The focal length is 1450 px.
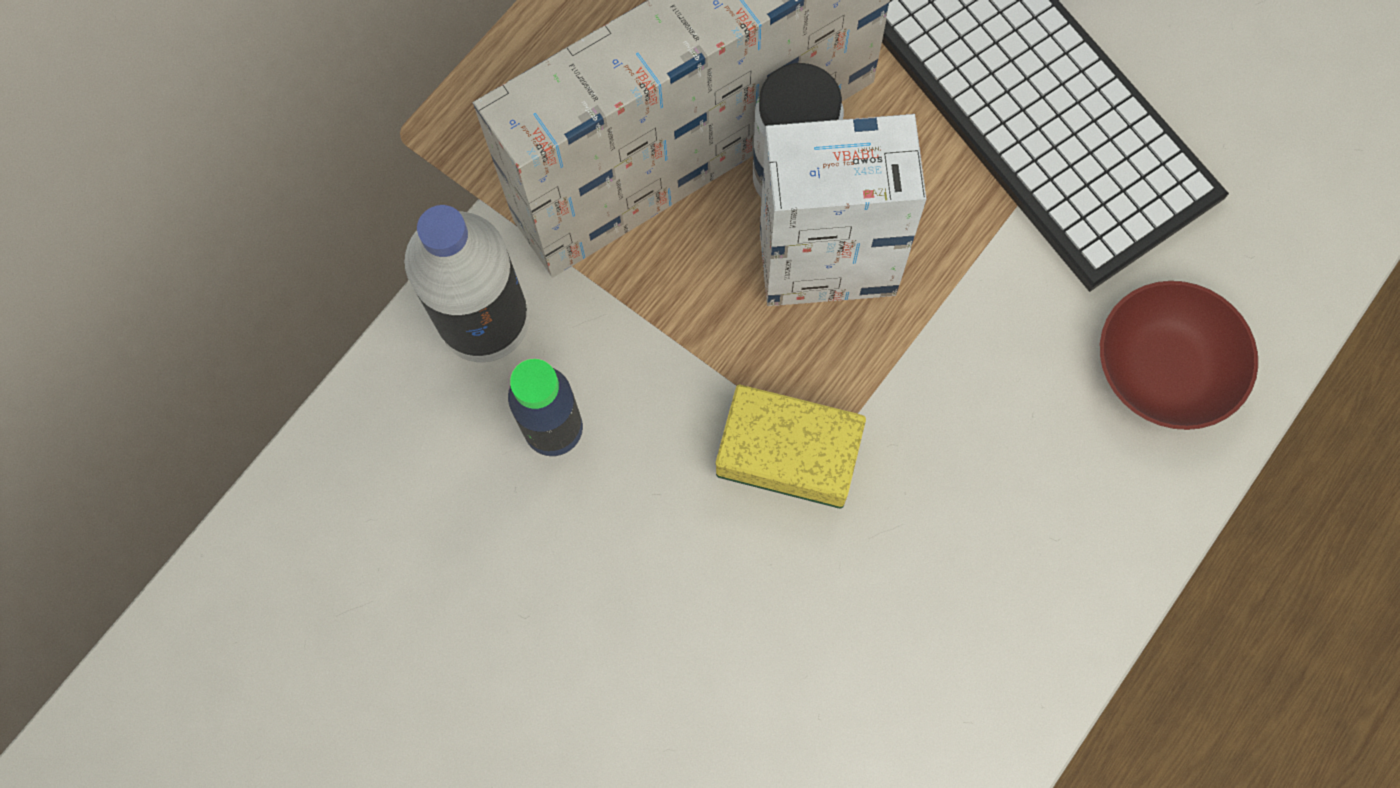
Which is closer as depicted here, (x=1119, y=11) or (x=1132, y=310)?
(x=1132, y=310)

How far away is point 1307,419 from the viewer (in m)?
1.950

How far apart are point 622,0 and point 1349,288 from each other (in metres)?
0.593

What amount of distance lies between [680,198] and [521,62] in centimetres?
17.2

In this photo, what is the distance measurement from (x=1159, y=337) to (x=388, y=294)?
1160mm

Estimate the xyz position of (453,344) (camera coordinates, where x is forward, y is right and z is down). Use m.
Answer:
(1.032, -0.176, -0.035)

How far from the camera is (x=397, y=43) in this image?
1566mm

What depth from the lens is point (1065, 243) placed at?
106.3 cm

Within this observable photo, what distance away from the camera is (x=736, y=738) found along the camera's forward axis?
38.48 inches

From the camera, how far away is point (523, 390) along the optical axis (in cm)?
93.5

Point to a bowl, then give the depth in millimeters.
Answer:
(1179, 355), 1047 millimeters

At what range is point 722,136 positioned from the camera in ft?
3.410

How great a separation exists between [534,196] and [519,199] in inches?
1.60

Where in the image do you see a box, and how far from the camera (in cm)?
(655, 110), 94.3 cm

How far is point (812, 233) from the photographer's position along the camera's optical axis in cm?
94.4

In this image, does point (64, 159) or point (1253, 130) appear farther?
point (64, 159)

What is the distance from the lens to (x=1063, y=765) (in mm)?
969

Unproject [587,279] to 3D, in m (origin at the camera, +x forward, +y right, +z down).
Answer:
(1.077, -0.084, -0.085)

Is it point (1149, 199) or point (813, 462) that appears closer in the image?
point (813, 462)
